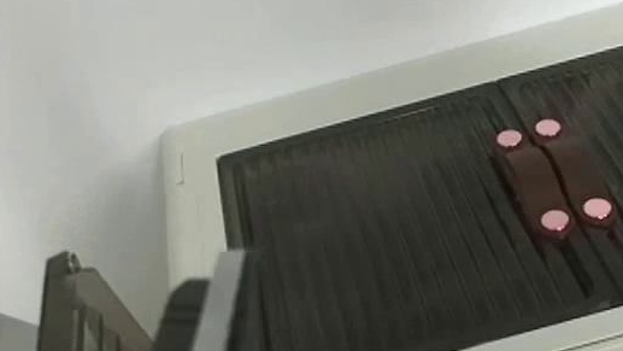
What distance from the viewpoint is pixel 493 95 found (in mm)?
563

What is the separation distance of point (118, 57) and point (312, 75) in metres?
0.130

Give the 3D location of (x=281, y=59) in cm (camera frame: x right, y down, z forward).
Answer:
(-2.0, -7.8, 59.8)

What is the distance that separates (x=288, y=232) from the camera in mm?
527

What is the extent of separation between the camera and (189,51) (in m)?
0.587

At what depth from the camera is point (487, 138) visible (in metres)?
0.539

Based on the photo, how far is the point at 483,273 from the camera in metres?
0.470

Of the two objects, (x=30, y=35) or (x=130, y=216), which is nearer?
(x=30, y=35)

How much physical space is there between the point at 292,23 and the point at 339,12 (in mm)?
32

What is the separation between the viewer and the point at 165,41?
581mm

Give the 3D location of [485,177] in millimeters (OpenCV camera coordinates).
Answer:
(102, 1, 516)

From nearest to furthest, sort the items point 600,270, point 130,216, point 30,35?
1. point 600,270
2. point 30,35
3. point 130,216

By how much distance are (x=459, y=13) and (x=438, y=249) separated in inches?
7.23

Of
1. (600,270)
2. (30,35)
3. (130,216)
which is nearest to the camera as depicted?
(600,270)

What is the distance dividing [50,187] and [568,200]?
1.216 ft

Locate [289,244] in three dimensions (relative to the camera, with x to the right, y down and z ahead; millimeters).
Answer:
(-13, 41, 521)

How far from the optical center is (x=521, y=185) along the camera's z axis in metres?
0.498

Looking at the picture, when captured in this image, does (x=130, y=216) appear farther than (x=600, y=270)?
Yes

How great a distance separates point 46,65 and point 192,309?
0.481 m

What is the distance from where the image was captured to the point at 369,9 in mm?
582

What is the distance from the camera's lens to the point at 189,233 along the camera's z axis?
55.1 centimetres

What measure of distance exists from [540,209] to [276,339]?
0.161 meters
